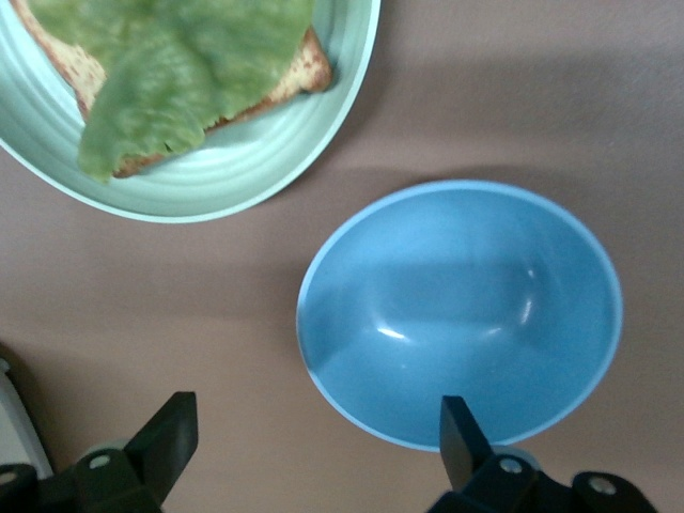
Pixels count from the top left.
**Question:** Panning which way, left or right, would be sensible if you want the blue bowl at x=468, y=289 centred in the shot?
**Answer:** right

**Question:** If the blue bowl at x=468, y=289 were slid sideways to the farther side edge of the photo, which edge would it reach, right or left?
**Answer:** left

